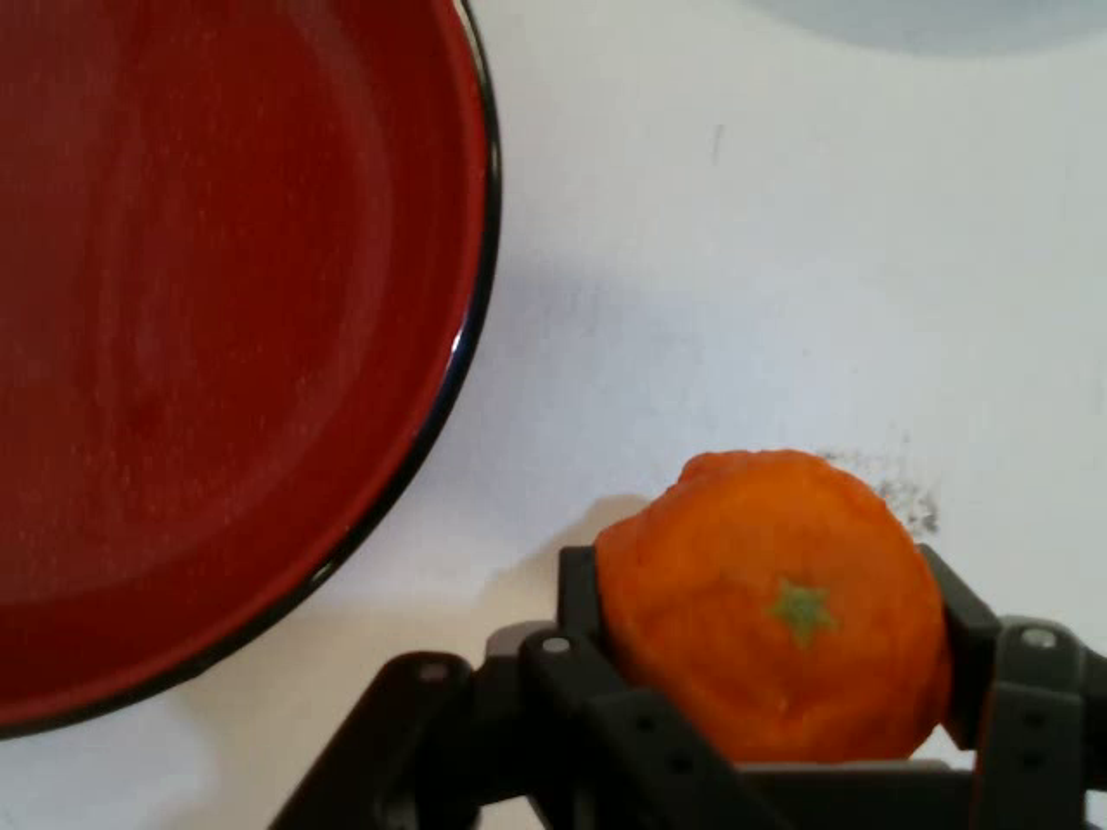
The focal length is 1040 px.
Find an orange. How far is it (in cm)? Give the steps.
Position in the image: (774, 600)
Edges: (607, 617), (940, 598)
Size in pixels = √((940 - 607)² + (617 - 598)²) = 334 px
True size ≈ 4.8 cm
Distance from the camera = focal length × true size / size in pixels = 1040 × 4.8 / 334 = 14.9 cm
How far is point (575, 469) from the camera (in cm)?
26.6
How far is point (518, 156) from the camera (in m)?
0.28
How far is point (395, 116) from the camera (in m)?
0.26
